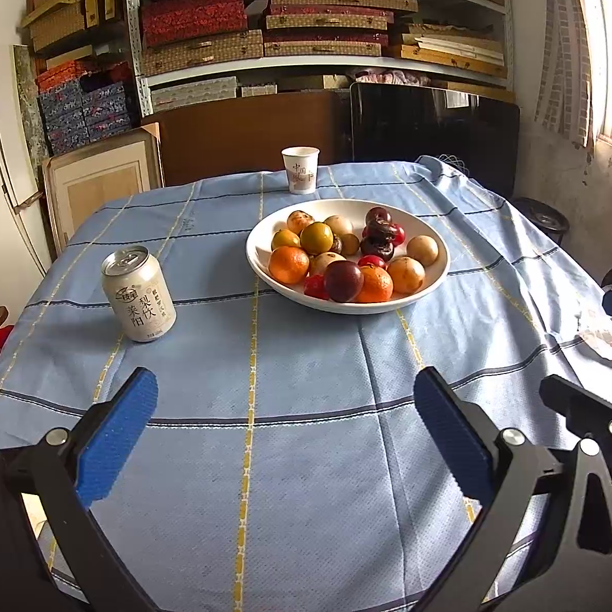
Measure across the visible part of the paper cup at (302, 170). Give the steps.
Actual span ≈ 6.0 cm
Endpoints: (285, 170), (317, 170)
Span in pixels = 317 − 285 = 32 px
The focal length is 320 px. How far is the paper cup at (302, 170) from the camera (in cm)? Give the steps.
Distance = focal length × actual span / span in pixels = 320 × 6.0 / 32 = 60.0 cm
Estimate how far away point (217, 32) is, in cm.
96.2
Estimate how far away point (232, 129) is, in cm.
126.2
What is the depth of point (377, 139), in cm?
124.2
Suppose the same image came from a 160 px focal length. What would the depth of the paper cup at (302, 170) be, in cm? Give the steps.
Distance = focal length × actual span / span in pixels = 160 × 6.0 / 32 = 30.0 cm
